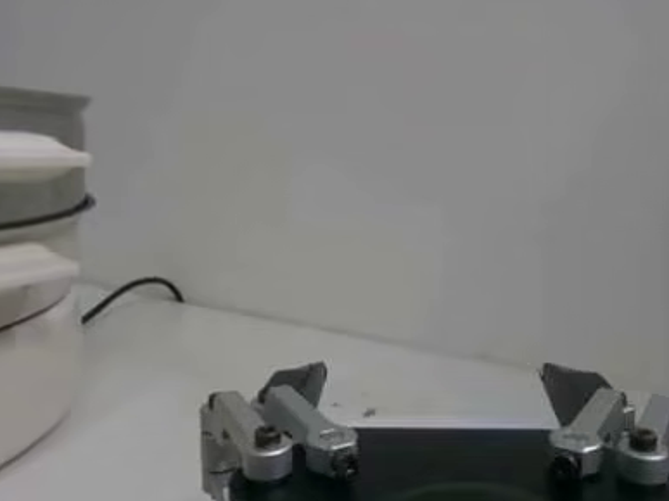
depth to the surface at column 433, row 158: 54.8cm.
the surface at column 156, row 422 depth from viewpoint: 42.5cm.
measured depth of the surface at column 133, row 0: 65.2cm.
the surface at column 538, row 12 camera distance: 48.7cm.
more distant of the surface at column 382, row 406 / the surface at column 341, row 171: The surface at column 341, row 171.
